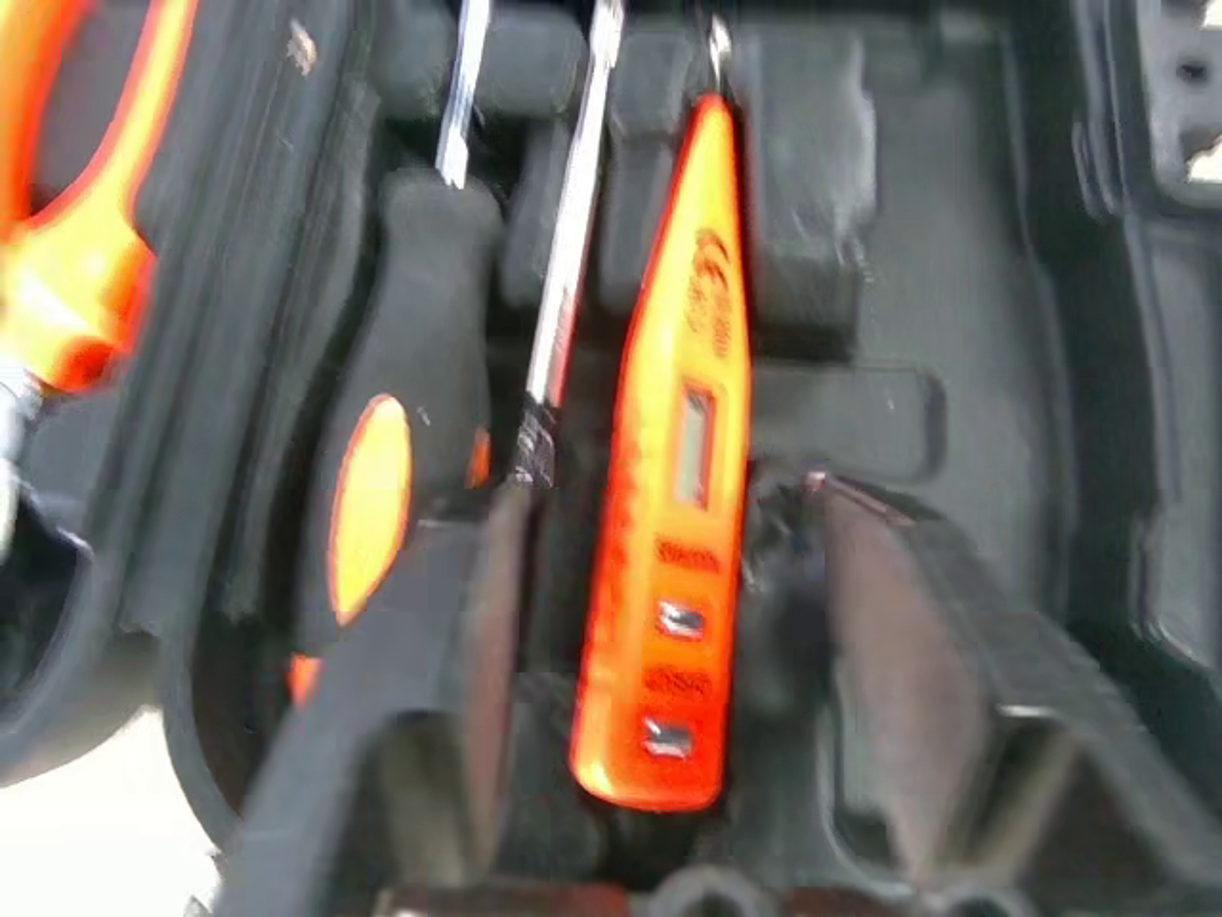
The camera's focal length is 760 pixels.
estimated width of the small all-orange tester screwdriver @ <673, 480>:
0.020 m
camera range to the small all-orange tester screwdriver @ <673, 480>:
0.101 m
